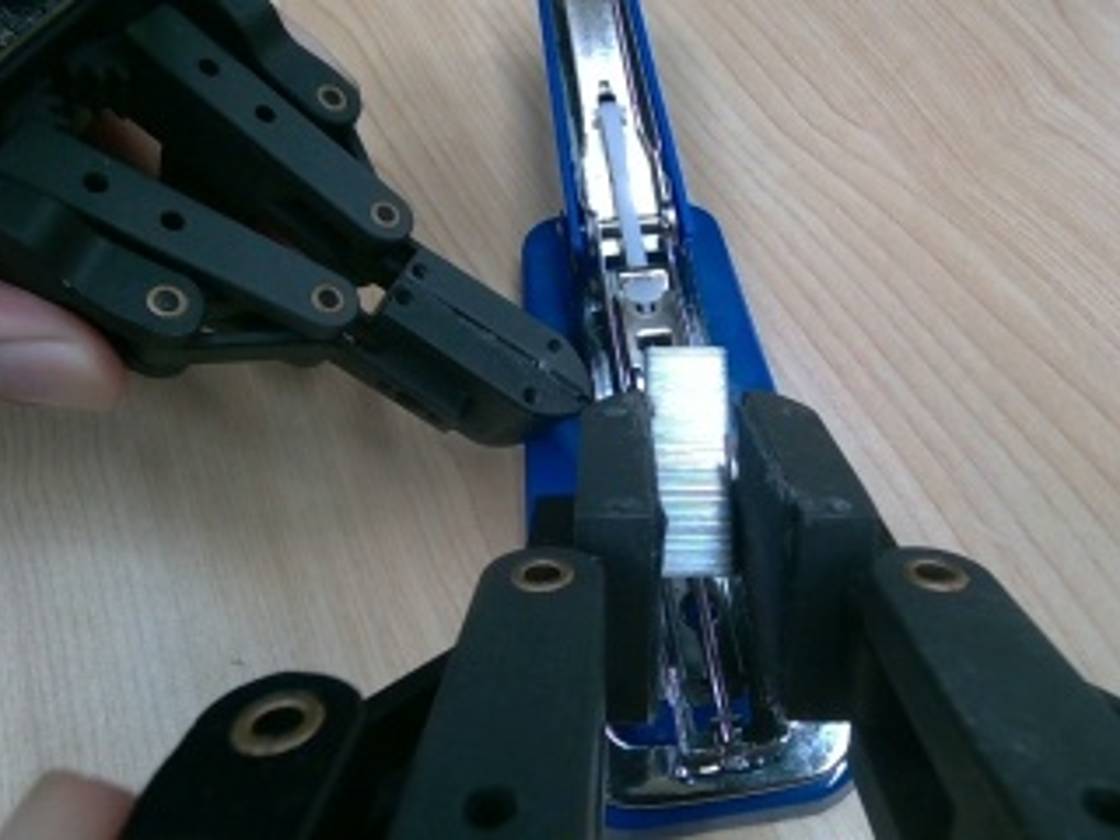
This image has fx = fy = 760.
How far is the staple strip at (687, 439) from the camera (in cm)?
9.7
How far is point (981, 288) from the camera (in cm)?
18.9
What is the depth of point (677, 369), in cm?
9.8
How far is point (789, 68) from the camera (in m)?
0.230
